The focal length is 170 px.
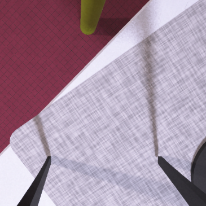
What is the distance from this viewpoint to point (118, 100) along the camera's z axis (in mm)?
167

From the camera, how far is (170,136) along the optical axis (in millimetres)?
180

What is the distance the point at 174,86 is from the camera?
0.173 m

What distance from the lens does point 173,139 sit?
181mm

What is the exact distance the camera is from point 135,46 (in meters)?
0.162

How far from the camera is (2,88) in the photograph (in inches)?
36.23

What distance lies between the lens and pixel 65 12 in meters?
0.916

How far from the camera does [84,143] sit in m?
0.168
